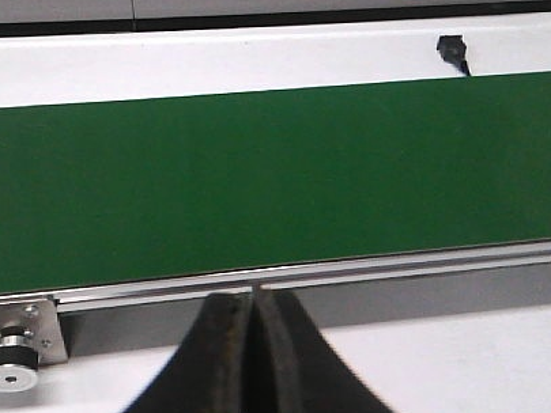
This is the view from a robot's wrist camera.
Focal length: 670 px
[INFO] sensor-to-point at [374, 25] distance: 65.0 centimeters
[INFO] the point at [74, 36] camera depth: 60.6 centimeters
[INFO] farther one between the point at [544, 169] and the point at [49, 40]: the point at [49, 40]
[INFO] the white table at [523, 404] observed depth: 39.9 centimeters
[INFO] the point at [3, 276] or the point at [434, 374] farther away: the point at [434, 374]
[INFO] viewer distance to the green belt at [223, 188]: 40.2 centimeters
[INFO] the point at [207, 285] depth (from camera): 36.5 centimeters
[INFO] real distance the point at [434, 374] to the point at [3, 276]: 25.4 centimeters
